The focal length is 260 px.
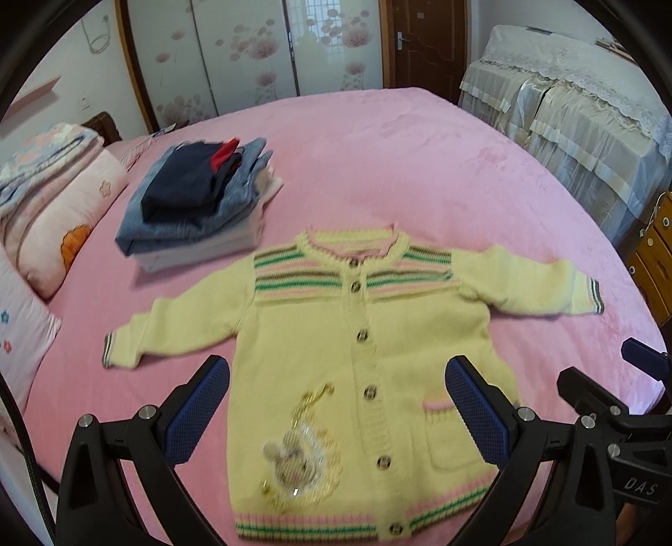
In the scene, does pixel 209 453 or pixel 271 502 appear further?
pixel 209 453

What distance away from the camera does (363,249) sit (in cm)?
36.6

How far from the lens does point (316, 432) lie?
0.224m

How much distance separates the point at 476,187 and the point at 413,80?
8.344ft

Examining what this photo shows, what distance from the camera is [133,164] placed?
0.950 meters

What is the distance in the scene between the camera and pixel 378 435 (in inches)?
8.44

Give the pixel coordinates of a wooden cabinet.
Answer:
(655, 260)

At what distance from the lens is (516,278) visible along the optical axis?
304 mm

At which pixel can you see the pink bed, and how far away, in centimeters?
(378, 159), 55.5 centimeters

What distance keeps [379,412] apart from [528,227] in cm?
41.6

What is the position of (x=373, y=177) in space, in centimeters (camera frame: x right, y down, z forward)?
(7.8, -22.3, 50.1)

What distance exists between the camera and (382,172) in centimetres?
51.1

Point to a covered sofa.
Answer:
(580, 116)

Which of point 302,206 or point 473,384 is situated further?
point 302,206

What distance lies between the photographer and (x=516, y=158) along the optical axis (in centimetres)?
53.6

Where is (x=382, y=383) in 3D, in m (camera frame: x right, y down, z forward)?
(0.048, 0.100, 0.249)

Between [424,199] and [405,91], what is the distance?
114.2 cm

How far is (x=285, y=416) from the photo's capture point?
0.237 metres

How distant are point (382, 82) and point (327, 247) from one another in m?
2.045

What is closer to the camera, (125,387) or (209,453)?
(209,453)

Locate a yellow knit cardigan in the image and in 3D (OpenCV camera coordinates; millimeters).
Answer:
(318, 344), at (-19, 67, 285)
